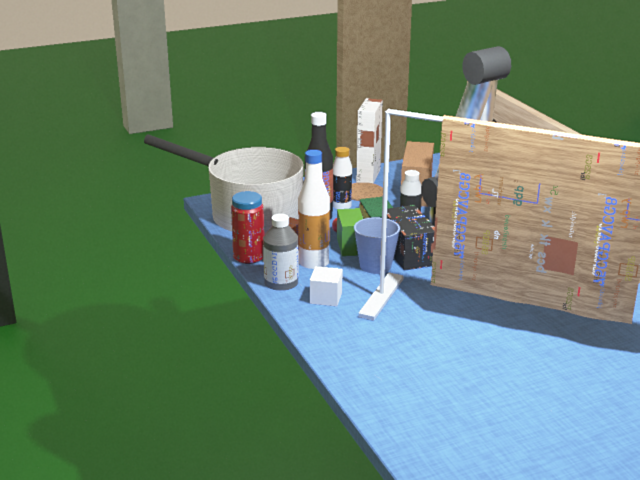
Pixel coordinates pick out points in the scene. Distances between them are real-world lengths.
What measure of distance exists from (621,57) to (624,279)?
15.326ft

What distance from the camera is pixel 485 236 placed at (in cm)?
165.9

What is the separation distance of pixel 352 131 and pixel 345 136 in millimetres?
30

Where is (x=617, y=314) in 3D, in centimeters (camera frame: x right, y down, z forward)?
(49.3, 12.3, 162.4)

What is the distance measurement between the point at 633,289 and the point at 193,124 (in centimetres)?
356.1

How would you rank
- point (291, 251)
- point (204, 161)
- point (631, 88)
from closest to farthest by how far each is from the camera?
point (291, 251) < point (204, 161) < point (631, 88)

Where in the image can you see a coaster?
(366, 190)

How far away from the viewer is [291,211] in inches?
80.89

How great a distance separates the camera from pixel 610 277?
1.599 m

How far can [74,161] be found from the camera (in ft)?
14.699

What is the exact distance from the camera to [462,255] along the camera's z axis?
168.9 centimetres

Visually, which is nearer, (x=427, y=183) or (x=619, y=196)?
(x=619, y=196)

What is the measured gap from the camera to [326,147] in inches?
79.98

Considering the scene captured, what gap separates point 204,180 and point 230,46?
6.742 ft

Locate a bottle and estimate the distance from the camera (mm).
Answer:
(280, 255), 1801 mm

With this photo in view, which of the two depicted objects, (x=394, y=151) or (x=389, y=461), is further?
(x=394, y=151)

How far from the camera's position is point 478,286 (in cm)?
170.2

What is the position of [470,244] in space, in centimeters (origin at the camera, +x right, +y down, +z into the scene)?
(25.7, 0.8, 167.5)

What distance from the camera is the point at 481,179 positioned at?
1.620 m
